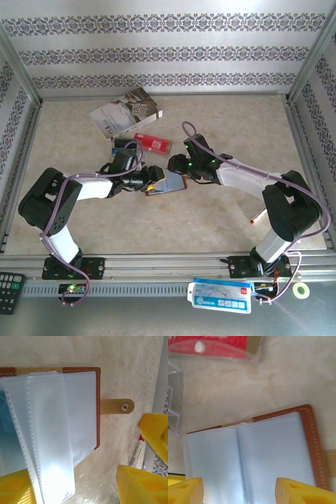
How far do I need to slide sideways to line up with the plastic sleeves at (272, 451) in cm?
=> 3.1cm right
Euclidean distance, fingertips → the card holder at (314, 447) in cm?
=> 7.5cm
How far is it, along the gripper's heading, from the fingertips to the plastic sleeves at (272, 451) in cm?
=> 5.7cm
